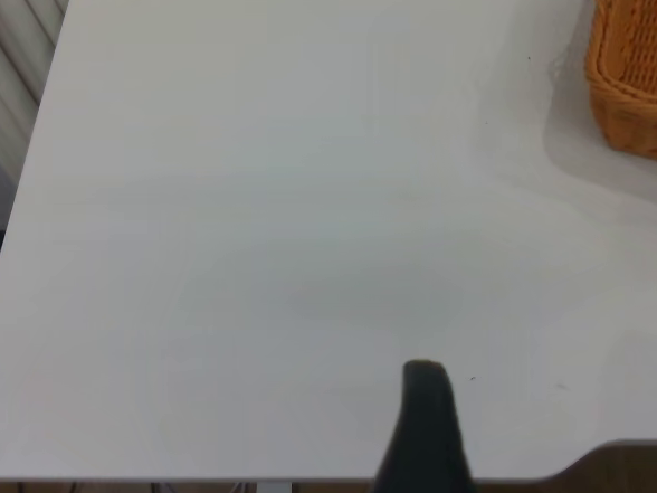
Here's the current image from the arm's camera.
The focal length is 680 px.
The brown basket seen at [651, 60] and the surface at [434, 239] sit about 254 mm from each other.
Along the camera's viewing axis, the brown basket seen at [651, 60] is 584 mm out.
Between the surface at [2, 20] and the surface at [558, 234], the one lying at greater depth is the surface at [2, 20].
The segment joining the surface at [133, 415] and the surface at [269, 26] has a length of 376 mm.
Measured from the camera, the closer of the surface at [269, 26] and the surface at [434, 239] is the surface at [434, 239].
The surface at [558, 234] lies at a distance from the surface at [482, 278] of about 71 mm.
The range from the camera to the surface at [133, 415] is 482 mm.
